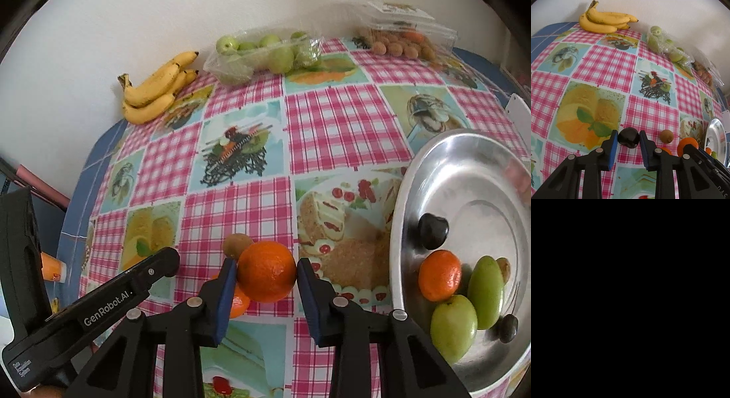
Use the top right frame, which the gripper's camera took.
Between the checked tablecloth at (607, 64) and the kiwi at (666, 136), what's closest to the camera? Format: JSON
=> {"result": "kiwi"}
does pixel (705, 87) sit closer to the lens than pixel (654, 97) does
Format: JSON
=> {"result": false}
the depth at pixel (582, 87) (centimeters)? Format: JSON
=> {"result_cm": 15.8}
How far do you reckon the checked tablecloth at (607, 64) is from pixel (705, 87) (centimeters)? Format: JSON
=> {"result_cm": 39.2}
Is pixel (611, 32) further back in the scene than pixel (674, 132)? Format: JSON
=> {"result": true}
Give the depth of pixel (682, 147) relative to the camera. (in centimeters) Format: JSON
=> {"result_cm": 12.2}
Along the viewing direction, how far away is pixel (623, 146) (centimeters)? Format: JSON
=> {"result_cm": 13.6}
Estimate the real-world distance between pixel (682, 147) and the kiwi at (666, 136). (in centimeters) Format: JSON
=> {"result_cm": 3.6}
